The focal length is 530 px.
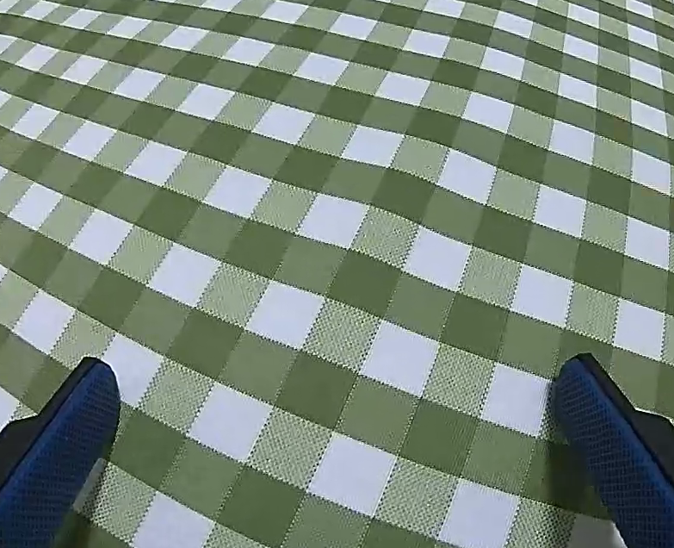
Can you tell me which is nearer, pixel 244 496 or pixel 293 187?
pixel 244 496

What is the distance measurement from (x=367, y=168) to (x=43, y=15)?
175 millimetres

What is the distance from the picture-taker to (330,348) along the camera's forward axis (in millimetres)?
122

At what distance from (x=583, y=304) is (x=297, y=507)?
0.09 metres

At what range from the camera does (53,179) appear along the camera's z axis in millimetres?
148

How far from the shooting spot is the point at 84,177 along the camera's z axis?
0.487 ft

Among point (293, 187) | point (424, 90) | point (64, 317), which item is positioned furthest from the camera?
point (424, 90)

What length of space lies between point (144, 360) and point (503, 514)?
0.292 feet

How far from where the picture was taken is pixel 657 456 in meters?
0.07

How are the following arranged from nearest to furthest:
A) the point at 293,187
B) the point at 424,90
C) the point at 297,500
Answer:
the point at 297,500 < the point at 293,187 < the point at 424,90

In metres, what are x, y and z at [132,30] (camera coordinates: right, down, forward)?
(-0.083, -0.096, 0.186)

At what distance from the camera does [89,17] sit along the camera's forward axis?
7.59 inches

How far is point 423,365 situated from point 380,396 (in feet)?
0.04

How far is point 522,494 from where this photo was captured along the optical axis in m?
0.10

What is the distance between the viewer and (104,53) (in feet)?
0.59

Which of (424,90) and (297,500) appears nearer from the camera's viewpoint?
(297,500)

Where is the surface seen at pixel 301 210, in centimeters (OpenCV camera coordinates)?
(-0.9, -1.7, 14.1)

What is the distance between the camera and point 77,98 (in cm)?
16.6

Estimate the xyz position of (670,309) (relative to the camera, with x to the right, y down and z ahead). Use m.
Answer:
(0.092, 0.012, 0.125)

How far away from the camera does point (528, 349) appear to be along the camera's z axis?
12.2 centimetres

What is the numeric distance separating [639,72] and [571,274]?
0.11 meters

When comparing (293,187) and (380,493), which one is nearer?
(380,493)

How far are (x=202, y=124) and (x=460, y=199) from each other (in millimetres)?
82
